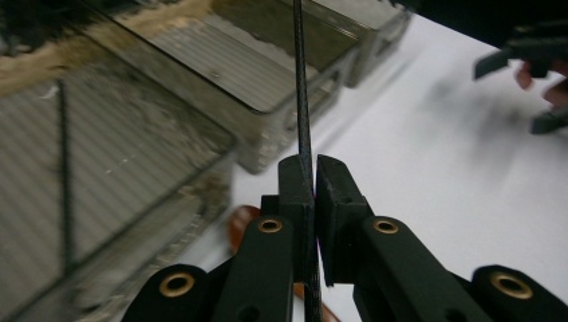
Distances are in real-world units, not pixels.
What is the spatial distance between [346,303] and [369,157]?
5.69 inches

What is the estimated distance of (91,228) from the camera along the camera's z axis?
214 mm

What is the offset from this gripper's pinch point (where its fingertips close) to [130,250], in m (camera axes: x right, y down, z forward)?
(-0.089, 0.039, 0.036)

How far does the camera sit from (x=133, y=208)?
0.747ft

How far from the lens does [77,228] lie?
21.3 cm

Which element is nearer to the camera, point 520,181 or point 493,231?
point 493,231

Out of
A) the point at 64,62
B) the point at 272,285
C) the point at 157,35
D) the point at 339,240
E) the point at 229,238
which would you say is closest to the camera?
the point at 272,285

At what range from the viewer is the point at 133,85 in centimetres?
23.5

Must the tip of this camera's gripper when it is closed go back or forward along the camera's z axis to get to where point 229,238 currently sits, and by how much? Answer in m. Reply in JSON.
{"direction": "forward", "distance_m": 0.098}

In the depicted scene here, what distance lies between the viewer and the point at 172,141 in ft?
0.827

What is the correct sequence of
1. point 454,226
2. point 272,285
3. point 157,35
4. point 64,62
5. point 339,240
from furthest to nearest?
1. point 157,35
2. point 64,62
3. point 454,226
4. point 339,240
5. point 272,285

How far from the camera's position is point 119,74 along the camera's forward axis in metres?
0.240

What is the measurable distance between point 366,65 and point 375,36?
1.49 inches

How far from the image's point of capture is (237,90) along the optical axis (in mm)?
329

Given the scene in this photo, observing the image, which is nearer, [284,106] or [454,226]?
[284,106]

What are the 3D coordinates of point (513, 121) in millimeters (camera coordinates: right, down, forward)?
(293, -51, 368)

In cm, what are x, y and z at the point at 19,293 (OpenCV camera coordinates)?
(-16.8, 8.4, 18.4)

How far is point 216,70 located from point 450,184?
0.938 ft

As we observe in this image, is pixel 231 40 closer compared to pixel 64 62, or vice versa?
pixel 64 62

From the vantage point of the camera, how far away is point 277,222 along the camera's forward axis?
0.235ft

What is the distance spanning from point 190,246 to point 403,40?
1.402ft

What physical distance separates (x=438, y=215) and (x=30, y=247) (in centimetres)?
32.6

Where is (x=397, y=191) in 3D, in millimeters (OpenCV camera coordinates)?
(108, 29, 277)

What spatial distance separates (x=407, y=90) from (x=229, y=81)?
227mm

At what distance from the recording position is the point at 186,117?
21.0 centimetres

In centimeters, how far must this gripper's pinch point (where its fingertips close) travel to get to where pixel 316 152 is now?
18.0

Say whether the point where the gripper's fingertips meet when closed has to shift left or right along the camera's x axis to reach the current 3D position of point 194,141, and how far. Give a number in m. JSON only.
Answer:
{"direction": "left", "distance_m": 0.078}
